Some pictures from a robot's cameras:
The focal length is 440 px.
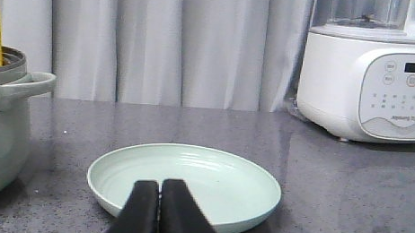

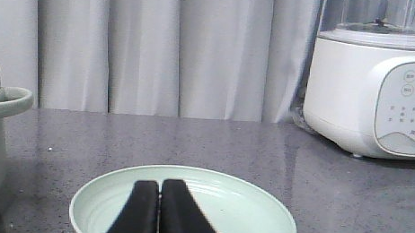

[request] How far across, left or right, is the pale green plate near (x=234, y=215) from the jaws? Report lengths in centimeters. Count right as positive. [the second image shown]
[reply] 7.3
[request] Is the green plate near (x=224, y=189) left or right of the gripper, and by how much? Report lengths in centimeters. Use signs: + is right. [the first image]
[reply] 7.3
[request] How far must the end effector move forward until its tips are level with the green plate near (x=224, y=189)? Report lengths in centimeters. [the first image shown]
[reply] 31.3
